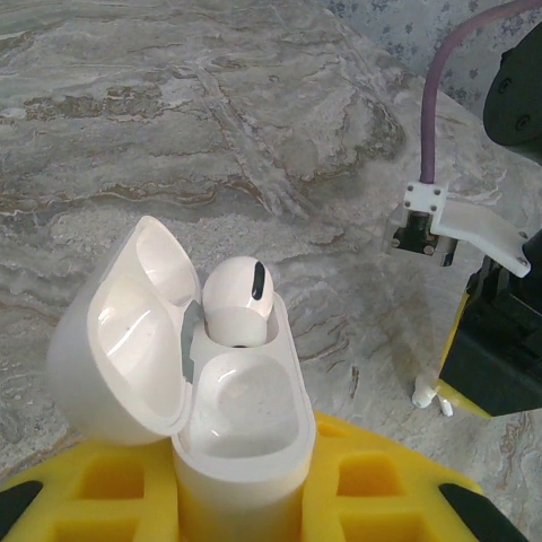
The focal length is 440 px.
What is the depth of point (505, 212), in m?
0.47
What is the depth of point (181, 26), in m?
0.47
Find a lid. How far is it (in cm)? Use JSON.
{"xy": [120, 388], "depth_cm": 5.9}
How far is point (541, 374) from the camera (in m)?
0.21
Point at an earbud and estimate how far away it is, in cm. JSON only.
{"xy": [238, 294], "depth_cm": 8.1}
